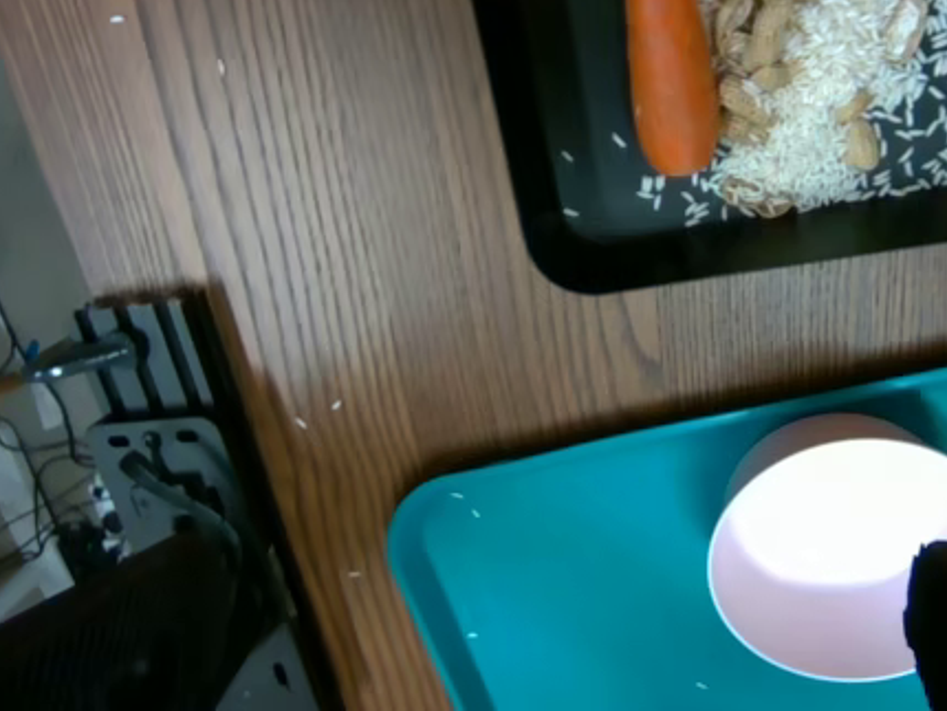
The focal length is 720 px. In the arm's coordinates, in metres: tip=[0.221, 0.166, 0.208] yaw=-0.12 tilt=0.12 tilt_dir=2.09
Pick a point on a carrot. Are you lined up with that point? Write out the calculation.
Carrot: at (668, 47)
Going straight down, the gripper lands at: (608, 217)
Gap right in the picture ≈ 0.020 m
Gap up in the picture ≈ 0.066 m
Picture right, in the arm's axes = (cos(yaw), sin(yaw)) = (cos(-0.12), sin(-0.12)) = (0.993, -0.120)
Picture up, in the arm's axes = (-sin(yaw), cos(yaw)) = (0.120, 0.993)
Move = gap right × picture right + gap up × picture up = 0.020 × (0.993, -0.120) + 0.066 × (0.120, 0.993) = (0.028, 0.063) m
Goal = tip + move = (0.221, 0.166) + (0.028, 0.063) = (0.249, 0.229) m
Distance to move = √(0.028² + 0.063²) = 0.069 m
Lined up (within 0.02 m)? 0.069 ≥ 0.02, so no
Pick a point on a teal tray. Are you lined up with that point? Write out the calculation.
Teal tray: at (547, 547)
Going straight down, the gripper lands at: (608, 217)
Gap right in the picture ≈ -0.026 m
Gap up in the picture ≈ -0.167 m
Picture right, in the arm's axes = (cos(yaw), sin(yaw)) = (cos(-0.12), sin(-0.12)) = (0.993, -0.120)
Picture up, in the arm's axes = (-sin(yaw), cos(yaw)) = (0.120, 0.993)
Move = gap right × picture right + gap up × picture up = -0.026 × (0.993, -0.120) + (-0.167) × (0.120, 0.993) = (-0.046, -0.163) m
Goal = tip + move = (0.221, 0.166) + (-0.046, -0.163) = (0.175, 0.003) m
Distance to move = √((-0.046)² + (-0.163)²) = 0.169 m
Lined up (within 0.02 m)? 0.169 ≥ 0.02, so no
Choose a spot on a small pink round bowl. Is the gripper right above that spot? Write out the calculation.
Small pink round bowl: at (848, 494)
Going straight down, the gripper lands at: (608, 217)
Gap right in the picture ≈ 0.114 m
Gap up in the picture ≈ -0.124 m
Picture right, in the arm's axes = (cos(yaw), sin(yaw)) = (cos(-0.12), sin(-0.12)) = (0.993, -0.120)
Picture up, in the arm's axes = (-sin(yaw), cos(yaw)) = (0.120, 0.993)
Move = gap right × picture right + gap up × picture up = 0.114 × (0.993, -0.120) + (-0.124) × (0.120, 0.993) = (0.098, -0.137) m
Goal = tip + move = (0.221, 0.166) + (0.098, -0.137) = (0.319, 0.029) m
Distance to move = √(0.098² + (-0.137)²) = 0.168 m
Lined up (within 0.02 m)? 0.168 ≥ 0.02, so no
